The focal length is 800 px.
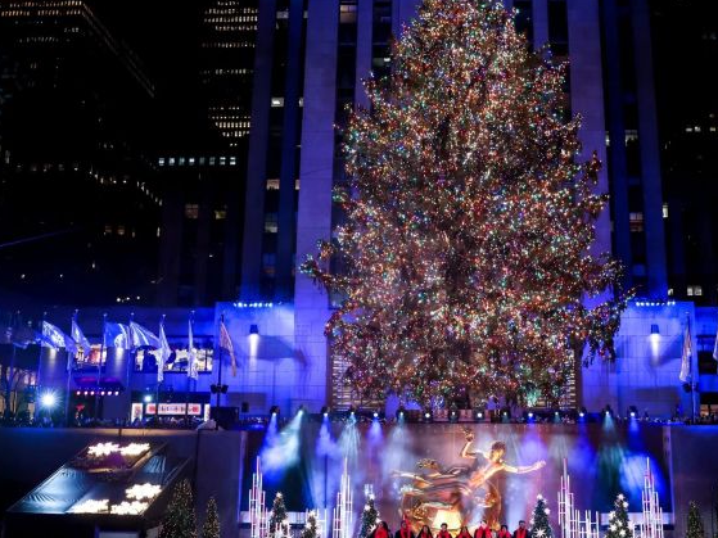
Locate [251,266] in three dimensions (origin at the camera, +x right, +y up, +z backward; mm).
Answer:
(-6681, 164, -50963)

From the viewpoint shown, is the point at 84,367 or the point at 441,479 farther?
the point at 84,367

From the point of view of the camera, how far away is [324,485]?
95.3 feet

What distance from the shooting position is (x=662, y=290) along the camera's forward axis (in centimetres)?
4469

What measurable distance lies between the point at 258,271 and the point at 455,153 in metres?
23.7

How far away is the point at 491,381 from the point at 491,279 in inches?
152

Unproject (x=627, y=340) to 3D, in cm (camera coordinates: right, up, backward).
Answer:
(1457, -391, -4196)

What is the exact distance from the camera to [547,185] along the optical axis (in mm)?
30168

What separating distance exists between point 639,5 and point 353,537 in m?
38.7

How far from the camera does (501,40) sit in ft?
104

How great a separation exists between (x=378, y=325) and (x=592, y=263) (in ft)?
28.9

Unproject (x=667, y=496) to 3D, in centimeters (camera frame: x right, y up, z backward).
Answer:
(1076, -796, -2681)

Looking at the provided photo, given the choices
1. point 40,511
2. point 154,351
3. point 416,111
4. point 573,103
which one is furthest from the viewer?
point 573,103

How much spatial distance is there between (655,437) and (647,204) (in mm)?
22892

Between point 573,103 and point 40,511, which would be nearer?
point 40,511

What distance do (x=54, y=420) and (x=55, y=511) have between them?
393 inches

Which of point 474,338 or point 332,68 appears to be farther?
point 332,68

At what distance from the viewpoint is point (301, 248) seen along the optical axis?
44410 millimetres

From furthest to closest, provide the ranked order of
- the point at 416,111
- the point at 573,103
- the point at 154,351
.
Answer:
the point at 573,103, the point at 154,351, the point at 416,111

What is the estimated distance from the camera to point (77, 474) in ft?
90.0

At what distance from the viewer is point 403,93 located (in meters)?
33.0

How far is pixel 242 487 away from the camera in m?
28.8

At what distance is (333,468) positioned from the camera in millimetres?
29324
